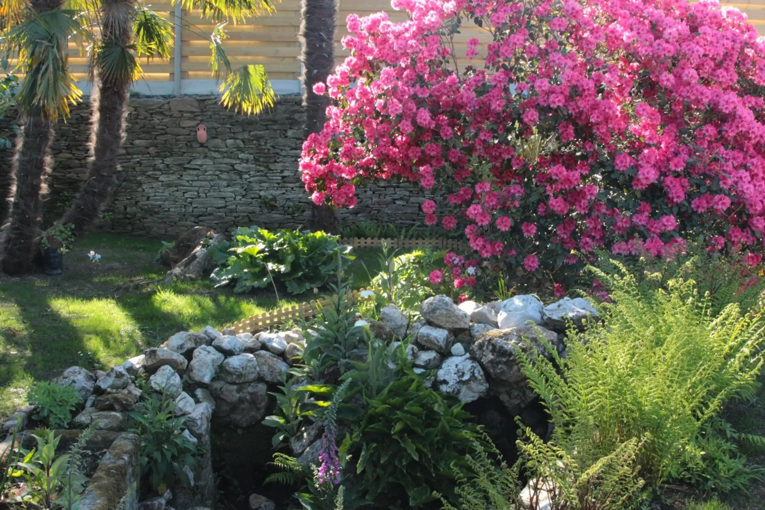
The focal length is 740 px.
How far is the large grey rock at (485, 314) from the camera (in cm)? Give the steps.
Edges: (470, 316), (497, 316)
True size: about 16.4 cm
Size in the image = 497 - 470 = 27 px
Distance from the camera = focal length * true size / size in the image = 740 * 16.4 / 27 = 449.5 cm
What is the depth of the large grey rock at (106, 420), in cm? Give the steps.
Edges: (90, 418), (126, 422)
True size: about 17.4 cm
Size in the image = sqrt((126 - 90)^2 + (422 - 418)^2) = 36 px
Distance from the camera = focal length * true size / size in the image = 740 * 17.4 / 36 = 357.7 cm
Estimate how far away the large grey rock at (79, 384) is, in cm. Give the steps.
Edges: (64, 371), (92, 394)
True size: about 19.0 cm
Size in the image = sqrt((92 - 64)^2 + (394 - 371)^2) = 36 px
Distance from the camera = focal length * true size / size in the image = 740 * 19.0 / 36 = 390.6 cm
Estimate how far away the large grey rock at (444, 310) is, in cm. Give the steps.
Edges: (431, 296), (467, 329)
True size: about 28.2 cm
Size in the image = sqrt((467 - 431)^2 + (329 - 296)^2) = 49 px
Distance from the camera = focal length * true size / size in the image = 740 * 28.2 / 49 = 425.9 cm
